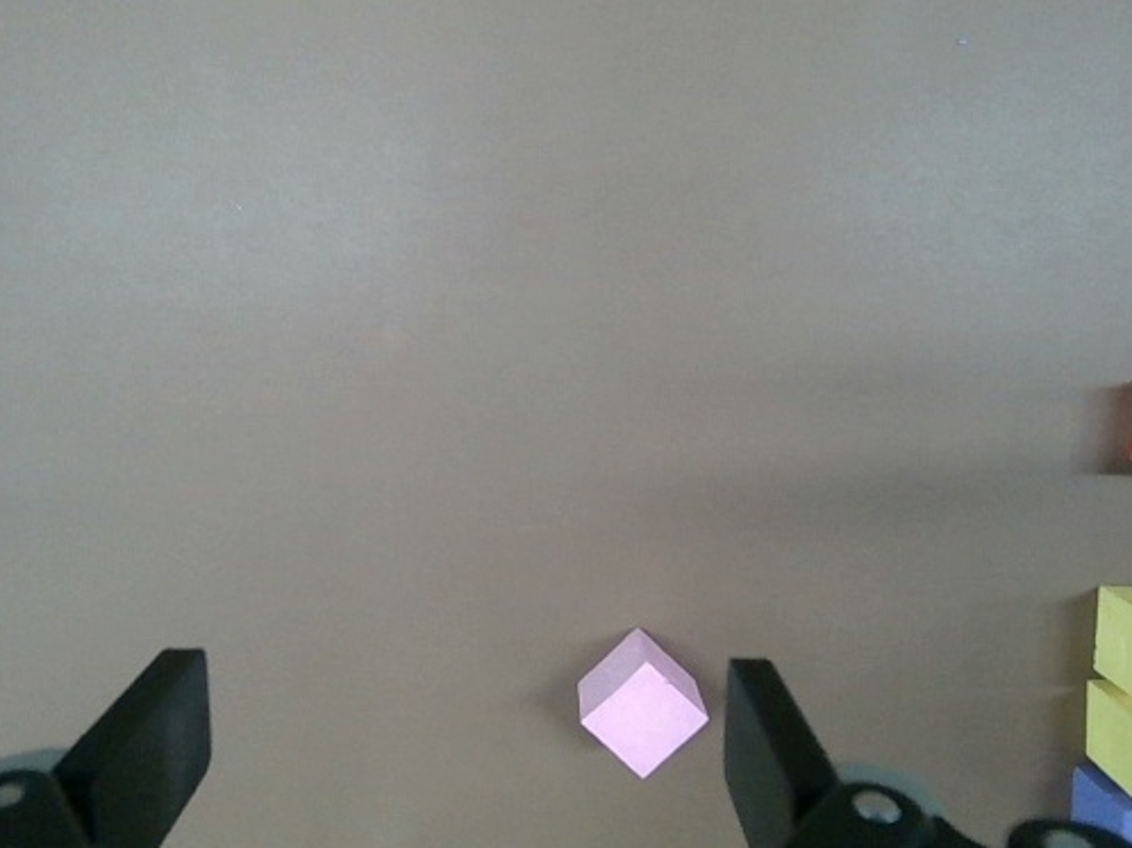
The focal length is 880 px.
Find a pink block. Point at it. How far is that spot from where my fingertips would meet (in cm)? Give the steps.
Where the fingertips would meet: at (467, 704), depth ≈ 16.4 cm
Pink block: at (639, 701), depth ≈ 59.5 cm
Ahead = object depth - fingertip depth = 59.5 - 16.4 = 43.1 cm
Right of the fingertips ≈ 8.9 cm
Down from the fingertips ≈ 16.1 cm
Total distance = √(ahead² + right² + down²) = √(43.1² + 8.9² + 16.1²) = 46.9 cm
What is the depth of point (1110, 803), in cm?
61.4
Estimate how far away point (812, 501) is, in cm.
63.4
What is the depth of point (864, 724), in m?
0.651
